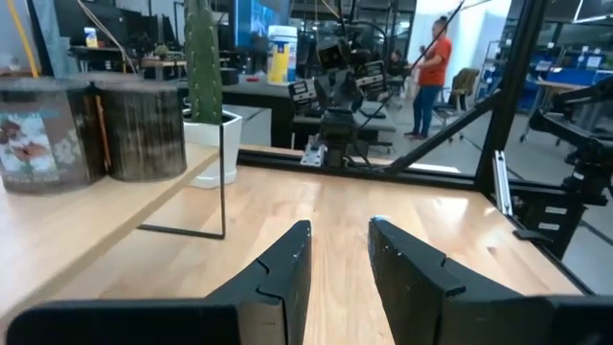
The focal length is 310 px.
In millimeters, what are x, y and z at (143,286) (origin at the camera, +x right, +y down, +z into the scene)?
(-200, 133, 372)

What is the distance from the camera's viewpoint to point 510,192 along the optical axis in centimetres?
73.2

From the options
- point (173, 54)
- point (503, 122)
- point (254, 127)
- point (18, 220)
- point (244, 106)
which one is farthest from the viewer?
point (173, 54)

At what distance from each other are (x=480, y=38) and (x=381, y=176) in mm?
5143

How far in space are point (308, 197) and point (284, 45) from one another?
30.06 inches

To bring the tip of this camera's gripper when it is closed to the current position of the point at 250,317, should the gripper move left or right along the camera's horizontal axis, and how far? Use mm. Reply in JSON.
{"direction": "left", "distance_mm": 17}

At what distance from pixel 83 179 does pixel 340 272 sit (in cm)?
31.5

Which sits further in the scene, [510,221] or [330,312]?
[510,221]

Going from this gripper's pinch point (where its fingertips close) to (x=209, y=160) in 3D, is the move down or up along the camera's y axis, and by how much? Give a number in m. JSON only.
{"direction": "up", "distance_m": 0.038}

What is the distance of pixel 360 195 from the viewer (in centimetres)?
67.0

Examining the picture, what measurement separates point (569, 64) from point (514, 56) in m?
5.398

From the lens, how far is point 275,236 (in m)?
0.496

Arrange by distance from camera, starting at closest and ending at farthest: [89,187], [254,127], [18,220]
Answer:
1. [18,220]
2. [89,187]
3. [254,127]

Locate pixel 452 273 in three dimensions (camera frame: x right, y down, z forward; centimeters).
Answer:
(3.1, 2.1, 6.6)

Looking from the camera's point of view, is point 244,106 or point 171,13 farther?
point 171,13

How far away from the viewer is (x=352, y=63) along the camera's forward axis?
59.7 cm

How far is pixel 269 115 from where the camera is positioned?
3.833 feet

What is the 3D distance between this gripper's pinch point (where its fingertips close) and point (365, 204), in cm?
53.3

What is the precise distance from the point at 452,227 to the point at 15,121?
0.607 meters

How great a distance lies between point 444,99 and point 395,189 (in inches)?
183.31

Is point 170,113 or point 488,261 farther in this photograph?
point 488,261

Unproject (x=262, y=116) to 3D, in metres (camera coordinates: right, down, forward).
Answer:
(-0.175, -0.225, 1.181)

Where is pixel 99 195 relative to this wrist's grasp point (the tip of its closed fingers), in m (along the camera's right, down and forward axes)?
(-0.194, -0.002, 0.161)

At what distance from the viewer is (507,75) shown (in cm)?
65.2

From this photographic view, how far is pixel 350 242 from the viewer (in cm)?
49.5

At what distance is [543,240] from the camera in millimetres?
540

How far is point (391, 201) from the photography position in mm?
651
